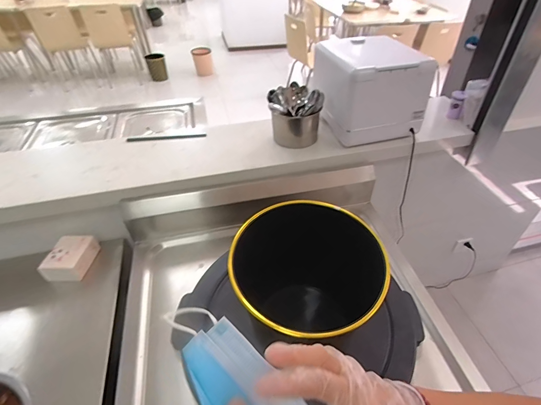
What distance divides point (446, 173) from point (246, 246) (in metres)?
1.51

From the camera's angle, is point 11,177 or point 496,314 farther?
point 496,314

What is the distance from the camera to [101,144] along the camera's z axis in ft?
3.15

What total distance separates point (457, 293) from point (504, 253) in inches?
17.60

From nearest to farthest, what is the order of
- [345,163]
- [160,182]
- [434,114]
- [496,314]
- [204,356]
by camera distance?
[204,356]
[160,182]
[345,163]
[434,114]
[496,314]

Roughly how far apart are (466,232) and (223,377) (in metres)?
1.77

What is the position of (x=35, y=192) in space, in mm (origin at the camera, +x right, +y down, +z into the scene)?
(-552, -25, 803)

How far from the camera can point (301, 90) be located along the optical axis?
0.87 meters

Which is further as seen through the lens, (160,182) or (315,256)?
(160,182)

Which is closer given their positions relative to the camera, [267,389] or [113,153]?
[267,389]

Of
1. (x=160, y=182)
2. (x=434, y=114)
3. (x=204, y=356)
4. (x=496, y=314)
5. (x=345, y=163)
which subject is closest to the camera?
(x=204, y=356)

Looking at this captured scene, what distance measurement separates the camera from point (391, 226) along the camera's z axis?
44.09 inches

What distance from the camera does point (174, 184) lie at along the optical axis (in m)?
0.82

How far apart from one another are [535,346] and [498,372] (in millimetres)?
261

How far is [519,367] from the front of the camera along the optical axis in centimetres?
129.9

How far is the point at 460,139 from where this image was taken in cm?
97.7

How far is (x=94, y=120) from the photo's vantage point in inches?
55.37

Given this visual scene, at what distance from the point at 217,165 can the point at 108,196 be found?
0.27 meters

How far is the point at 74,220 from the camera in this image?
2.752 ft

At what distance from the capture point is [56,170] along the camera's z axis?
2.840 feet

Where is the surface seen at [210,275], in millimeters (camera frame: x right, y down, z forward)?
(-143, 176, 782)

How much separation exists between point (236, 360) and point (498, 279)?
6.061 feet

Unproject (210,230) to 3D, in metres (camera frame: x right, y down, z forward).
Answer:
(-0.163, 0.077, 0.899)
